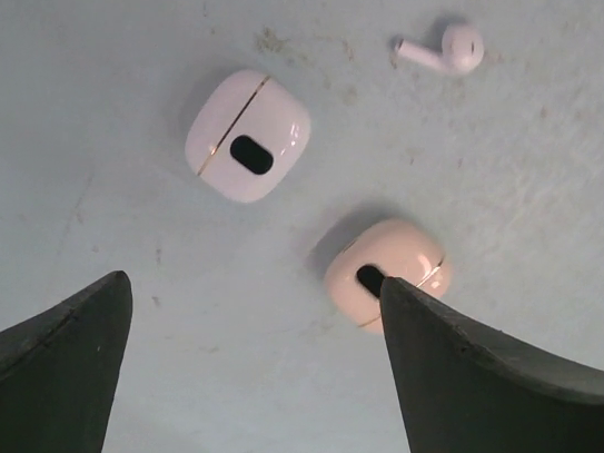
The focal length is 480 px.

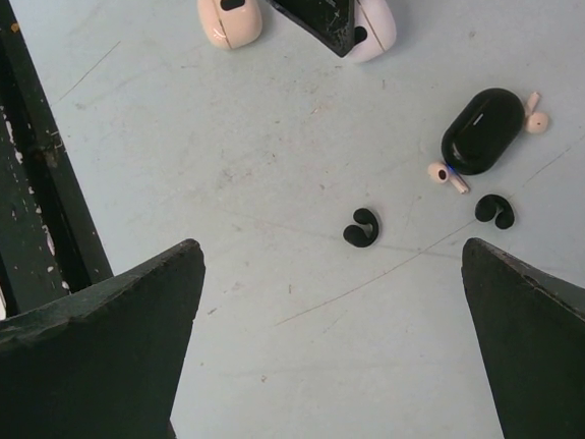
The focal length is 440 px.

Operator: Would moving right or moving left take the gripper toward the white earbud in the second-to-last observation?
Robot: right
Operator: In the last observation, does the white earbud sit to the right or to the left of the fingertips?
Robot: right
